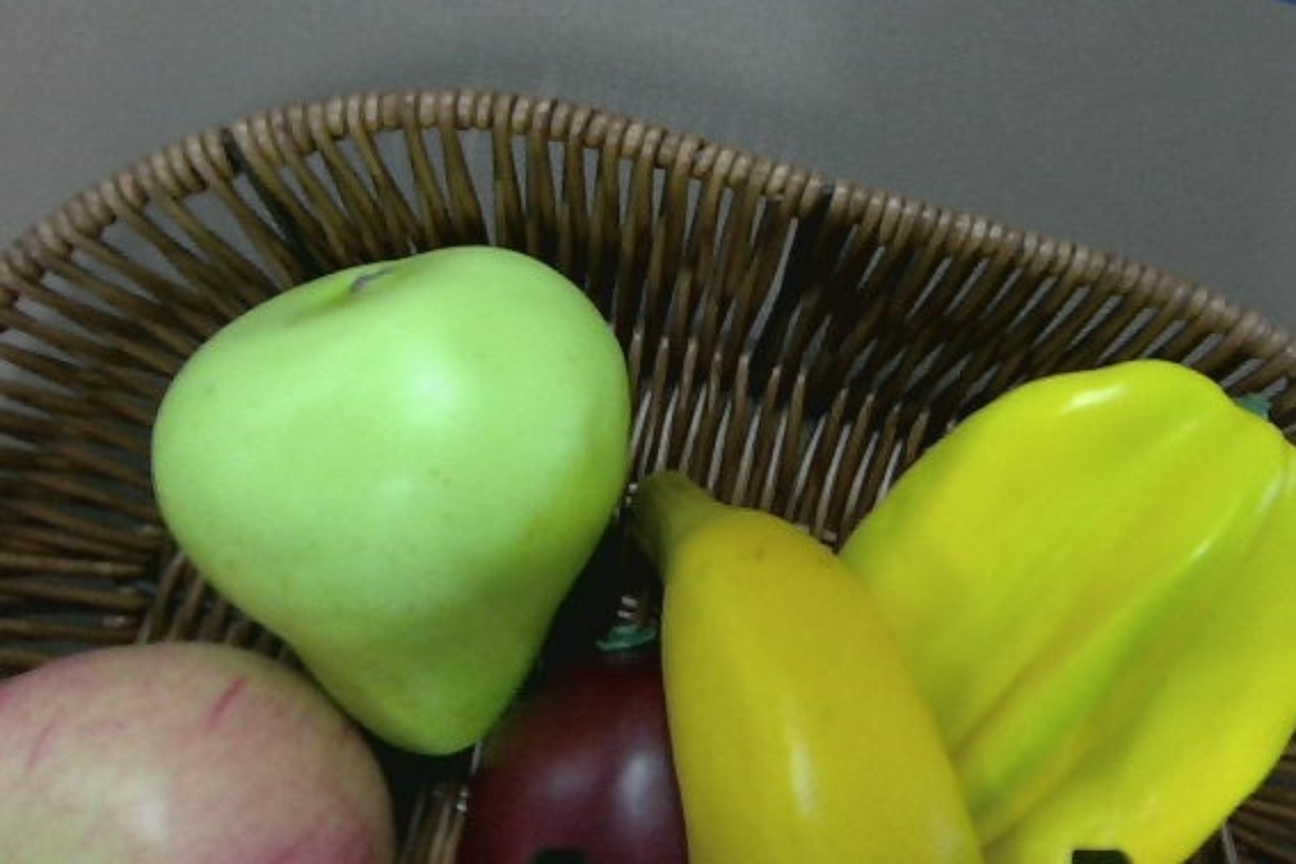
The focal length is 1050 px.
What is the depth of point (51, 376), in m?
0.191
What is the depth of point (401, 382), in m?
0.153
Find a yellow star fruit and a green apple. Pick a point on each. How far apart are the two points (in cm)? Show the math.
Yellow star fruit: pixel (1121, 593), depth ~ 15.3 cm
Green apple: pixel (392, 456), depth ~ 15.1 cm
Offset in the image plane ~ 10.7 cm
Depth offset = 15.3 - 15.1 = 0.2 cm
Total distance = sqrt(offset in the image plane**2 + depth offset**2) = sqrt(10.7**2 + 0.2**2) = 10.7 cm
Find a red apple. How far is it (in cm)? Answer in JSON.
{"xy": [161, 773], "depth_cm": 15.0}
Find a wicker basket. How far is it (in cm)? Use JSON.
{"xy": [755, 204], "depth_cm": 18.4}
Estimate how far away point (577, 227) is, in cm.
19.9
